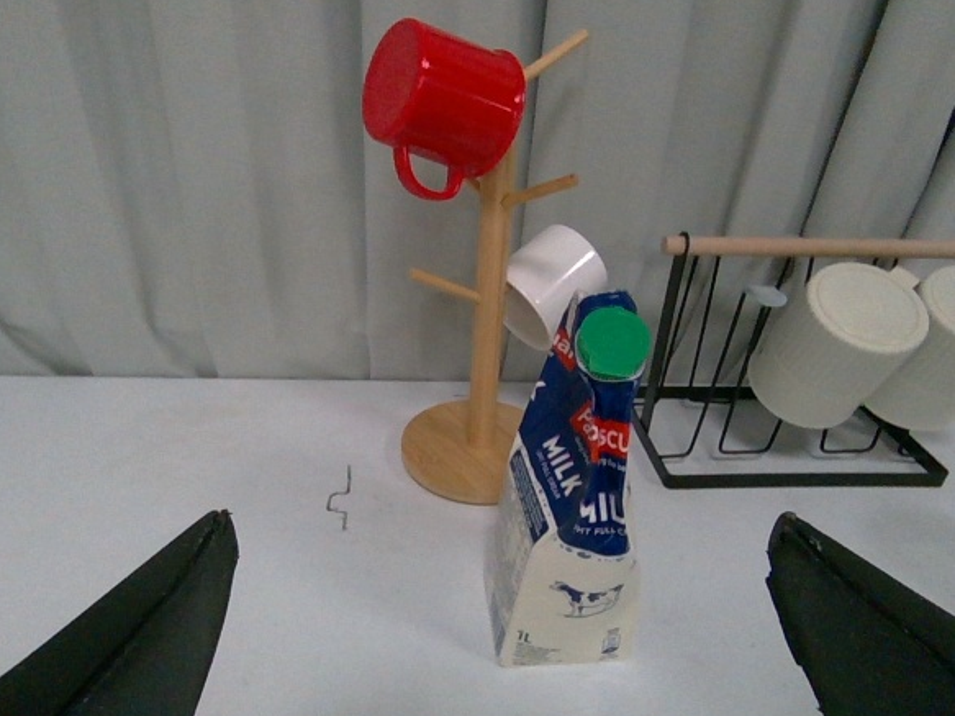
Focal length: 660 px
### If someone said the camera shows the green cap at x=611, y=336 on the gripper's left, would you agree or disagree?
disagree

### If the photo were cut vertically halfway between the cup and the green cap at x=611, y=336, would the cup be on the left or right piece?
left

